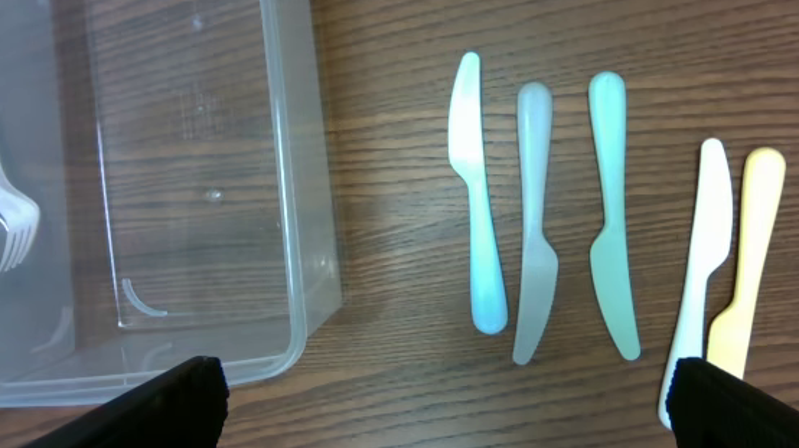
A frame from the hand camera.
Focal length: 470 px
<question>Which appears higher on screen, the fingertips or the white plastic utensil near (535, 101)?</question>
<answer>the white plastic utensil near (535, 101)</answer>
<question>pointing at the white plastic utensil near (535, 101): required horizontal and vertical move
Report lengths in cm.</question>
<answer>5.8 cm to the right; 1.3 cm up</answer>
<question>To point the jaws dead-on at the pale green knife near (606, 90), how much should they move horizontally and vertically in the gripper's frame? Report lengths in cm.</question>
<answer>10.1 cm to the right; 2.0 cm up</answer>
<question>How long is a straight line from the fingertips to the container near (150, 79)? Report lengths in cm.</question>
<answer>32.9 cm</answer>
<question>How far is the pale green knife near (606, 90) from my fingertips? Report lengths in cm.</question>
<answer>24.5 cm</answer>
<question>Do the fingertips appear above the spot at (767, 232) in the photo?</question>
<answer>no</answer>
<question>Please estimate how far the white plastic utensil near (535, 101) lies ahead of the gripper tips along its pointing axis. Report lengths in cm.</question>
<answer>22.5 cm</answer>
